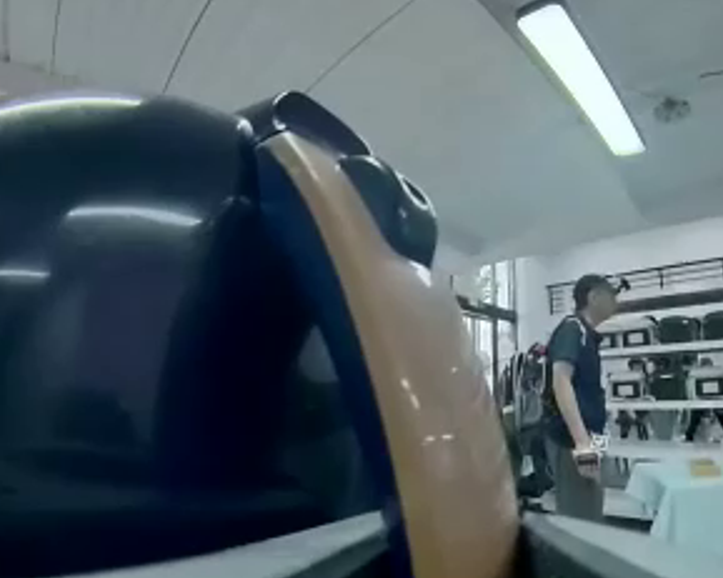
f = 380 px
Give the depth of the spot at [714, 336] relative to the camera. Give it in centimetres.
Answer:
184.1cm
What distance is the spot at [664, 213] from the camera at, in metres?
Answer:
2.580m
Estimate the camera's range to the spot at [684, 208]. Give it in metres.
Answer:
2.441m
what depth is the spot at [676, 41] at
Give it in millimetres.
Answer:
1303mm
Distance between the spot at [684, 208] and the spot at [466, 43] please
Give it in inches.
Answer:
93.6in
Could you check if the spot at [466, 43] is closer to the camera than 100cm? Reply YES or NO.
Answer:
NO
